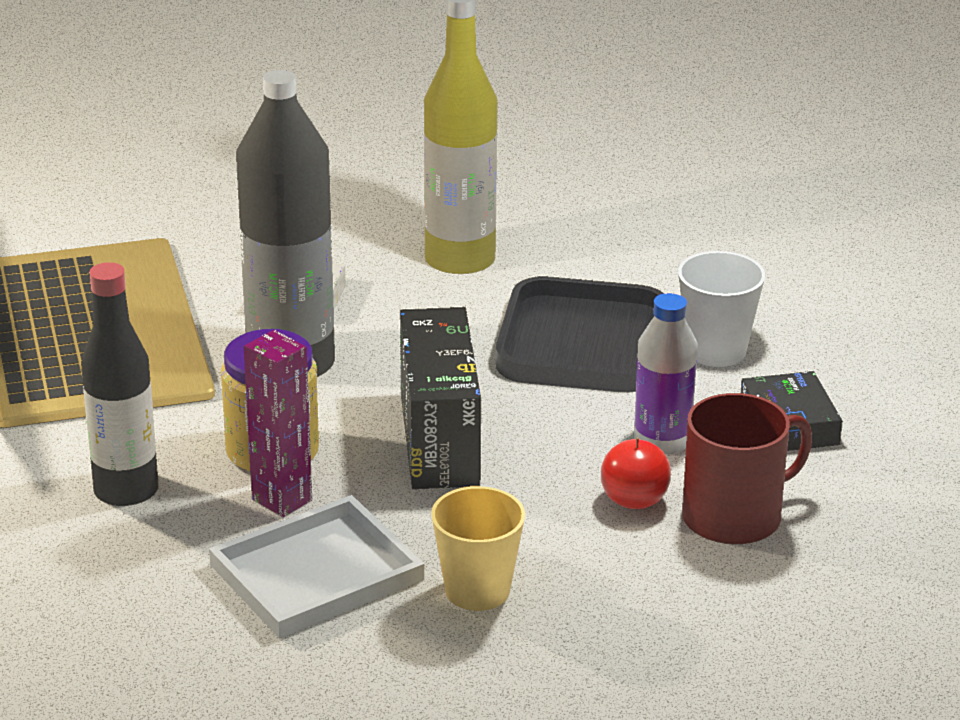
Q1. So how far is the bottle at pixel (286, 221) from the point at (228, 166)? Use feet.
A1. 1.6

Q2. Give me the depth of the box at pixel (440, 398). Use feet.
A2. 7.2

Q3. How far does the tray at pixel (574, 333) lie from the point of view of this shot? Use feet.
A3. 8.1

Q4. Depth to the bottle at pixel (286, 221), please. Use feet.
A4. 7.5

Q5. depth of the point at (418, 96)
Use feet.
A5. 9.6

